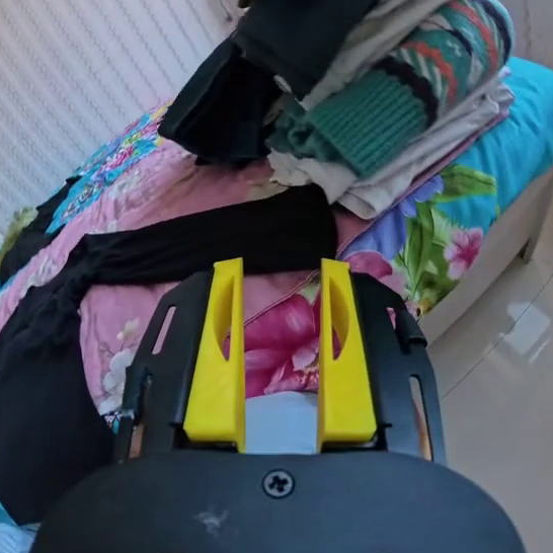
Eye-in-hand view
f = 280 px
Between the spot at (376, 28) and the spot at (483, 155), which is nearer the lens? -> the spot at (376, 28)
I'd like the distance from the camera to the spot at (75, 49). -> 115.8 cm
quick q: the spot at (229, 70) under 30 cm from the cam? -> no
